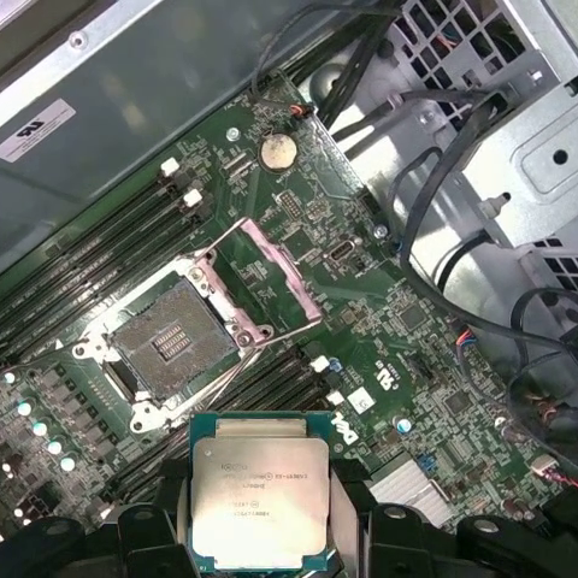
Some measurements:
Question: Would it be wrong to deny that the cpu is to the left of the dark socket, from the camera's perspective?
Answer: no

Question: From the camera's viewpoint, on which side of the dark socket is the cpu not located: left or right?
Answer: left

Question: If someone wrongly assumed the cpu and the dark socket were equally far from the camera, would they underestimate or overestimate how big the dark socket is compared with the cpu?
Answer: underestimate

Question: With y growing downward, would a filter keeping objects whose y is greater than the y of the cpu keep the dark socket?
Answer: no

